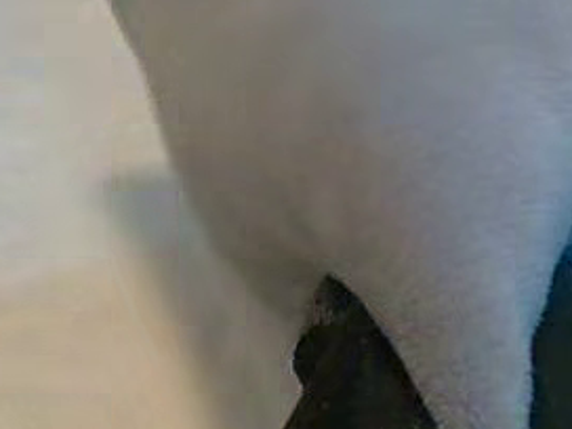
Q1. what is distance of pixel <459, 236> to the camera
Use inches.
A1. About 3 in.

Q2. depth from camera for pixel <558, 177>
Use inches.
A2. About 3 in.

Q3. Can you tell how far pixel <423, 80> is from the camera? Use inches.
A3. About 3 in.

Q4. Camera-to-pixel <320, 116> range? Use inches.
A4. About 4 in.

Q5. depth from camera for pixel <495, 85>
Use inches.
A5. About 3 in.

